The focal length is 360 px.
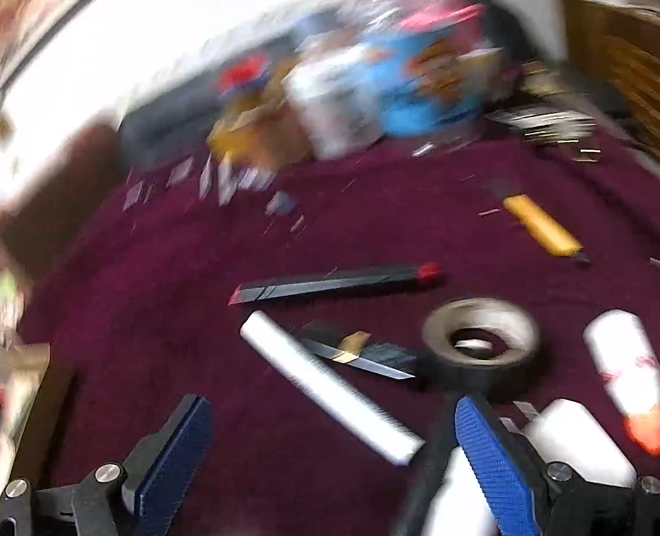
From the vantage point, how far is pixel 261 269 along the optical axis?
0.308 metres

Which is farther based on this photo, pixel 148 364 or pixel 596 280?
pixel 148 364

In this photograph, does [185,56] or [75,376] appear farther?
[185,56]

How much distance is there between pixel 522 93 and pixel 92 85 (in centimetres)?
206.7

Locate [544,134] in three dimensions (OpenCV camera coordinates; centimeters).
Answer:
(19.1, -12.5, 26.8)

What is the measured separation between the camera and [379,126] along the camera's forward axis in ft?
1.287

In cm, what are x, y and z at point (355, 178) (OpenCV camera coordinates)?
(2.6, -9.2, 36.3)

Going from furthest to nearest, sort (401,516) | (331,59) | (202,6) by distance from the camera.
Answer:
(202,6), (331,59), (401,516)

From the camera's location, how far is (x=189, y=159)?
2.086 feet

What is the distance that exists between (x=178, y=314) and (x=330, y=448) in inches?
7.82

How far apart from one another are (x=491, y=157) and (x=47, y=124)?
245.1 centimetres

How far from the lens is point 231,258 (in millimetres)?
339

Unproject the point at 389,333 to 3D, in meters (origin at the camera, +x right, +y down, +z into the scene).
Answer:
(0.037, 0.040, 0.218)

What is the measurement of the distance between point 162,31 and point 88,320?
1638 millimetres

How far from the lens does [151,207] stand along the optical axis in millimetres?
533

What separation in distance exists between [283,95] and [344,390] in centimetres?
32.8

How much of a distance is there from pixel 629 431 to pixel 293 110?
41.5 centimetres

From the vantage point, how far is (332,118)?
1.216ft

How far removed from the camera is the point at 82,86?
1.480 m

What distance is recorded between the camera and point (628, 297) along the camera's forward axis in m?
0.169

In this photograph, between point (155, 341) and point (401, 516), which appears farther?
point (155, 341)

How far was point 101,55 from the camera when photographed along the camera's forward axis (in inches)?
53.99

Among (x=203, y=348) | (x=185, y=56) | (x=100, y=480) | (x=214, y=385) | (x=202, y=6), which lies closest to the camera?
(x=100, y=480)
